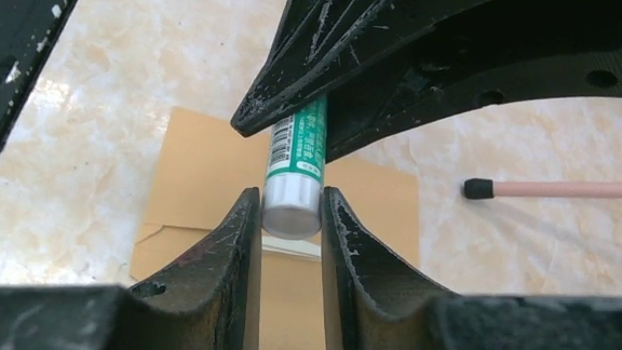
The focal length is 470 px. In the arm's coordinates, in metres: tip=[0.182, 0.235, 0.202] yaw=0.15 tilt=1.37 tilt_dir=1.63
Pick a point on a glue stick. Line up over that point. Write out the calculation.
Glue stick: at (298, 132)
Spot straight below the gripper: (294, 200)
Offset right in the picture ≈ -0.002 m
Offset up in the picture ≈ 0.022 m
Picture right, in the arm's axes = (cos(yaw), sin(yaw)) = (cos(0.15), sin(0.15)) = (0.989, 0.149)
Picture up, in the arm's axes = (-sin(yaw), cos(yaw)) = (-0.149, 0.989)
Move = offset right × picture right + offset up × picture up = -0.002 × (0.989, 0.149) + 0.022 × (-0.149, 0.989) = (-0.005, 0.021) m
Target = tip + move = (0.182, 0.235) + (-0.005, 0.021) = (0.177, 0.256) m
Distance to move = √((-0.005)² + 0.021²) = 0.022 m
Lined up already (within 0.02 m)? 0.022 ≥ 0.02, so no
